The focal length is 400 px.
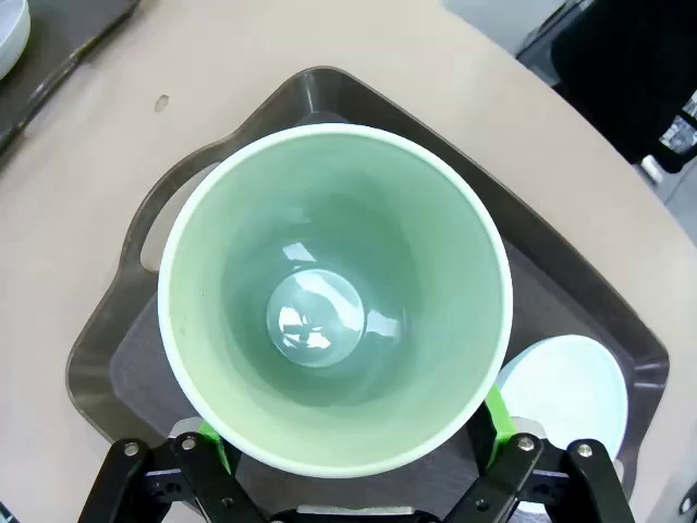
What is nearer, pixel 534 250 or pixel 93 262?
pixel 93 262

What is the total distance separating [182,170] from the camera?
0.221 metres

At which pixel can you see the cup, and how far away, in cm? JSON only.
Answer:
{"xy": [332, 295], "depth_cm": 20.3}

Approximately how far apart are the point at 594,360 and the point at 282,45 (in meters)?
0.326

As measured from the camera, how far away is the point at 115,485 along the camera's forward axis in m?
0.072

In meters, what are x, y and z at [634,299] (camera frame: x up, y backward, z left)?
(-0.026, -0.292, -0.252)

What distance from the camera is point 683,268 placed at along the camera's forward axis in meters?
0.309

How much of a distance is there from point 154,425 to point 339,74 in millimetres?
268

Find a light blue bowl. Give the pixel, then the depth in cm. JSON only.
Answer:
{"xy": [566, 386], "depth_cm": 21.2}

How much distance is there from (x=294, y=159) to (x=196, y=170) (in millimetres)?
157

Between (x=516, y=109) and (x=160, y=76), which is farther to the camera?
(x=516, y=109)

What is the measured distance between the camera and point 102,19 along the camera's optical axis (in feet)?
0.864

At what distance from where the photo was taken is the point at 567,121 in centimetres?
30.9

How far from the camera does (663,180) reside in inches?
54.80

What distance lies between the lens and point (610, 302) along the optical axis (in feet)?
0.864

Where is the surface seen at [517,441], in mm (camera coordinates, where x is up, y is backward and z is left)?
(-45, -92, -44)

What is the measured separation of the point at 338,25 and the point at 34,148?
0.279 metres

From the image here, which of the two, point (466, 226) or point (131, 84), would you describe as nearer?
point (466, 226)

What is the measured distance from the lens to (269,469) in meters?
0.231
